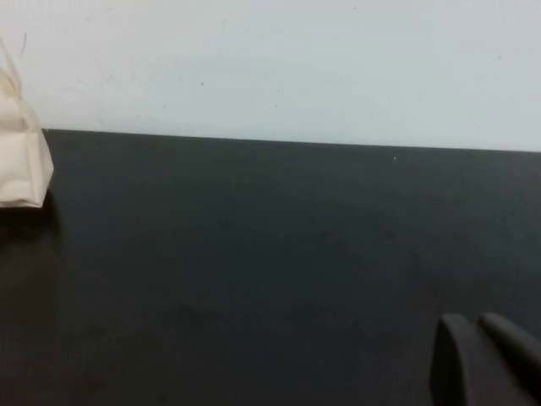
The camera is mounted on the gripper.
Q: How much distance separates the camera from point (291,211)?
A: 443 mm.
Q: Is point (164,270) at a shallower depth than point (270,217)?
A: Yes.
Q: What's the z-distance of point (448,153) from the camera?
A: 581 mm.
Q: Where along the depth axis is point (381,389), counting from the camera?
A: 296 mm.
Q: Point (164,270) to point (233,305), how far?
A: 58 mm.
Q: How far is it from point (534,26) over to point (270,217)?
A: 339 mm.
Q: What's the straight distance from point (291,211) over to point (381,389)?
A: 184 mm.
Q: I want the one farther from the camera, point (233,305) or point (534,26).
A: Point (534,26).
